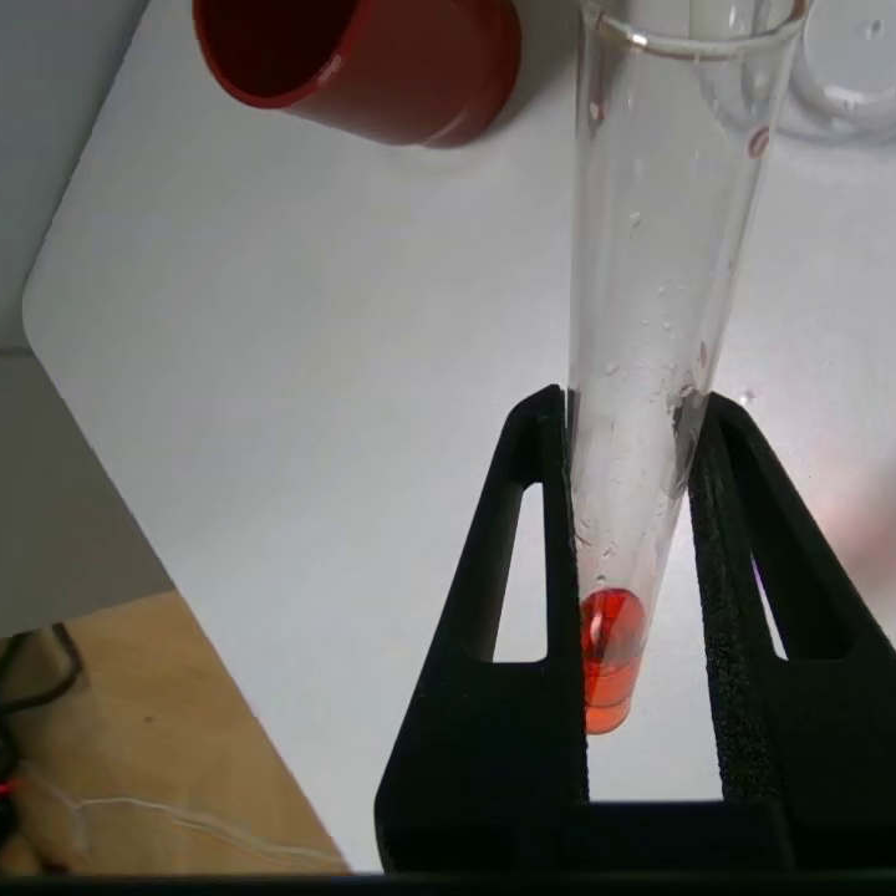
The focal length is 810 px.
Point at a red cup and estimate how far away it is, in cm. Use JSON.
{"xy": [396, 70], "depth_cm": 26.1}
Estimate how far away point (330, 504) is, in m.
0.39
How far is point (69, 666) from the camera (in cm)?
196.2
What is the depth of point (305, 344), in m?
0.39
